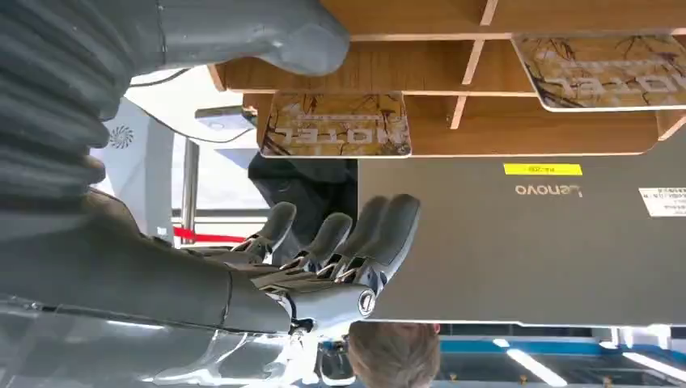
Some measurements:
> How long is the card, as best you can tell?
approx. 5.5 cm
> camera to the card distance pls
approx. 13.6 cm
> depth from camera for the tray
approx. 15.1 cm
